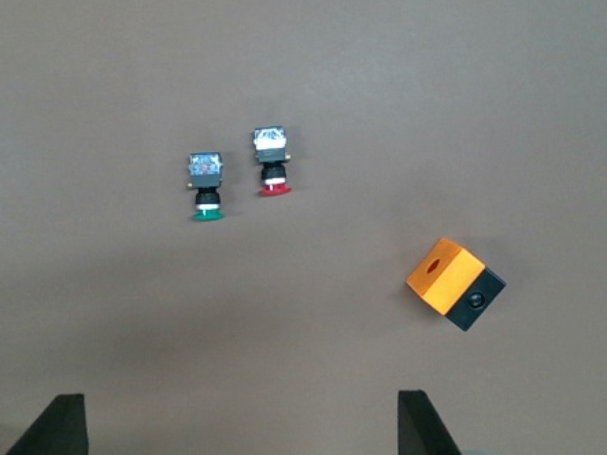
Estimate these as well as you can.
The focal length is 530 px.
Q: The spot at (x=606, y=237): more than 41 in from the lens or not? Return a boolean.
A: false
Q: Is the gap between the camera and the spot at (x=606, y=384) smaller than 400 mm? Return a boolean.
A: false
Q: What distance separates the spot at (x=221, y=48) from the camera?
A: approx. 61.1 cm
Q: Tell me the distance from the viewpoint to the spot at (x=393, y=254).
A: approx. 66.0 cm
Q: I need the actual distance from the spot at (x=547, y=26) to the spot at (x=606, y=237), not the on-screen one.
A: approx. 26.7 cm
